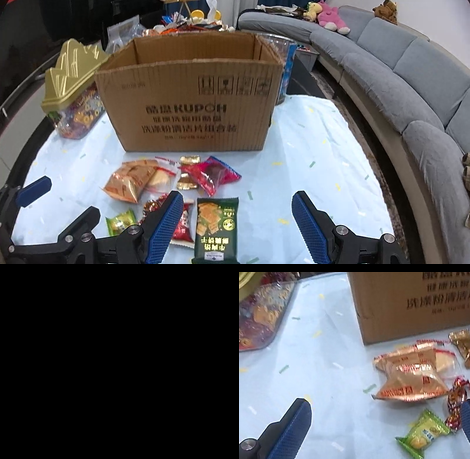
1. Which one is more distant from the lens: the spot at (351, 336) or the orange-gold packet at (409, 374)? Use a full sentence.
Of the two, the spot at (351, 336) and the orange-gold packet at (409, 374), the farther is the spot at (351, 336).
2. Could you figure out which of the green wrapped candy at (421, 434) and the spot at (289, 404) is farther away? Use a full sentence.
Checking the green wrapped candy at (421, 434) against the spot at (289, 404), the farther from the camera turns out to be the spot at (289, 404).
3. quick check: the spot at (285, 282) or the spot at (383, 298) closer to cam? Use a full sentence.
Of the spot at (285, 282) and the spot at (383, 298), the one in front from the camera's view is the spot at (383, 298).
4. Tell me the distance from the camera to the spot at (318, 291). Use a full sentence.
The spot at (318, 291) is at a depth of 355 mm.
5. Where along the depth axis is the small gold packet at (468, 346), counting from the camera? Use a full sentence.
The small gold packet at (468, 346) is at a depth of 221 mm.
6. how far away is the spot at (468, 279) from the camera in this shot
Use a full sentence.
In camera coordinates, the spot at (468, 279) has a depth of 194 mm.
7. Give me the range from the camera to the spot at (403, 326). Use a full sentence.
From where the picture was taken, the spot at (403, 326) is about 241 mm away.
8. Distance from the small gold packet at (468, 346) to the spot at (318, 291)? Use a full sentence.
In the real scene, the spot at (318, 291) and the small gold packet at (468, 346) are separated by 258 mm, point to point.
